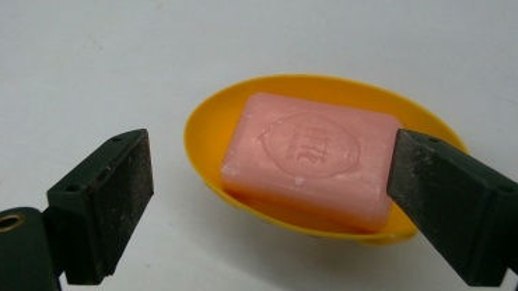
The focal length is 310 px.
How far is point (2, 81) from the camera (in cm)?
30.7
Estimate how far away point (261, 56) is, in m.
0.241
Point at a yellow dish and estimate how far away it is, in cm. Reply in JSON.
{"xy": [213, 119], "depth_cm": 16.4}
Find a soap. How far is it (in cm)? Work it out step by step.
Location: (307, 158)
Endpoints: (300, 214), (321, 102)
Apparent span = √((321 - 300)² + (214 - 102)²) = 114 px
True span ≈ 5.2 cm
Distance = focal length · true span / apparent span = 310 · 5.2 / 114 = 14.1 cm
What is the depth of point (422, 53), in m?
0.209
